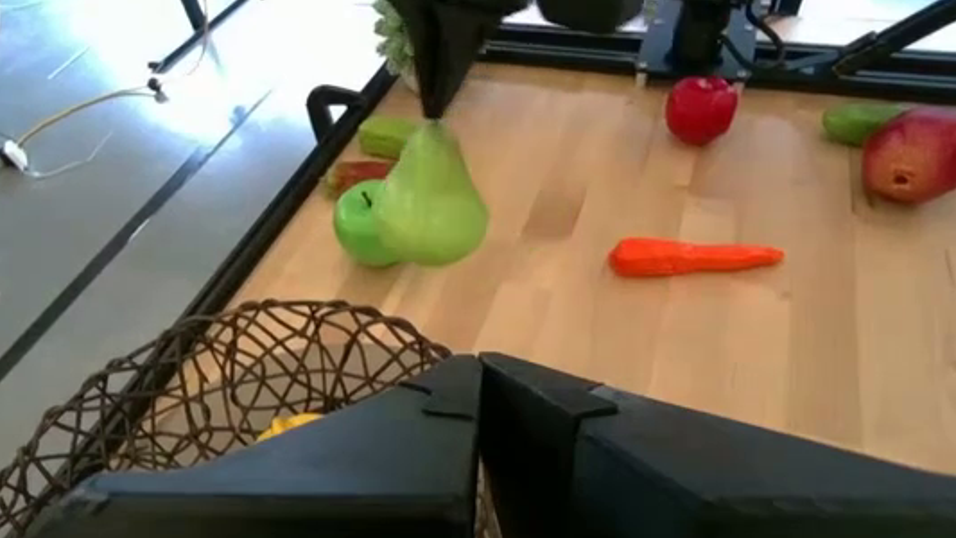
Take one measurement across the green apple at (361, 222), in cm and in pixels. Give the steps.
Real span ~ 8.1 cm
Endpoints: (355, 187), (370, 266)
Span in pixels = sqrt((370 - 355)**2 + (266 - 187)**2) = 80 px
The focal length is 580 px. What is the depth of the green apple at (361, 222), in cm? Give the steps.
Depth = focal length * real span / span in pixels = 580 * 8.1 / 80 = 58.7 cm
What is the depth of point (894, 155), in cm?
53.9
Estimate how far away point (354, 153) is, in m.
0.73
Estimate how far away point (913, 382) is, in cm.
44.1
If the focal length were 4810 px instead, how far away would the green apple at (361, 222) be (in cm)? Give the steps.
Depth = focal length * real span / span in pixels = 4810 * 8.1 / 80 = 487.0 cm
